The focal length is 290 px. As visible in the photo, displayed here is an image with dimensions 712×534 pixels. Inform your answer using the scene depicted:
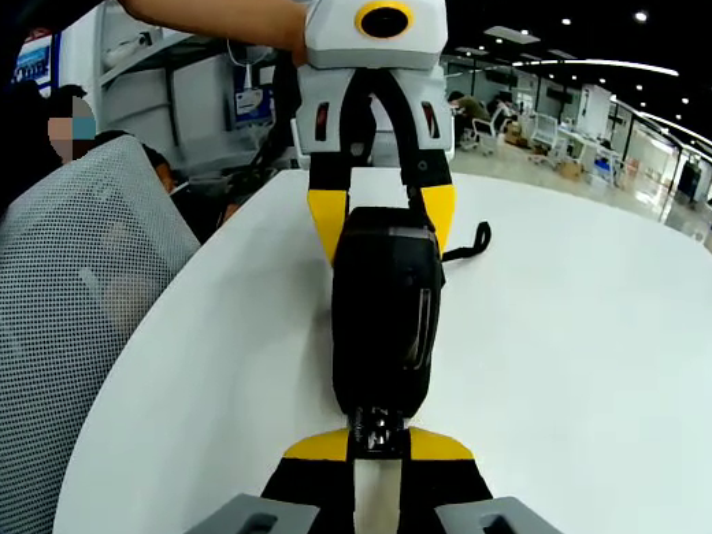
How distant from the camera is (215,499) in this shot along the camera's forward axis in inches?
3.64

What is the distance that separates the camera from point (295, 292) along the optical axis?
0.221 metres

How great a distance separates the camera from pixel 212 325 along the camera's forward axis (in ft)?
0.626

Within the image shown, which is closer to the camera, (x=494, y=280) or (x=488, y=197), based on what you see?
(x=494, y=280)

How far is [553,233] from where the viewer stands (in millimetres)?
301

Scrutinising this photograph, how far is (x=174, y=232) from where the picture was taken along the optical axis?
0.878 ft

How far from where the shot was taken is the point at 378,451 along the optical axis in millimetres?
111

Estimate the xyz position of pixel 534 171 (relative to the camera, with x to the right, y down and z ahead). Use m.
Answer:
(2.220, -1.256, 3.023)

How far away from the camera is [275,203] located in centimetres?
37.2

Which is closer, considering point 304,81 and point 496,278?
point 304,81

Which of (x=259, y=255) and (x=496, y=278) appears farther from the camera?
(x=259, y=255)

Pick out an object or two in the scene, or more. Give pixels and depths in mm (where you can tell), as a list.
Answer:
- small metal end hook (373, 429): 117 mm
- black strap (464, 247)

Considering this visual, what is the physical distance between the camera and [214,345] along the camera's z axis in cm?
17.5

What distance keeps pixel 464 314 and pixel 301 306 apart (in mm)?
117

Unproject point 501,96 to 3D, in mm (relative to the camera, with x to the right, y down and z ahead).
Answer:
(2523, -3146, 4080)

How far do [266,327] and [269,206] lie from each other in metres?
0.218

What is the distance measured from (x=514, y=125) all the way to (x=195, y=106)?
166.60 inches

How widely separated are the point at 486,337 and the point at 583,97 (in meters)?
5.899
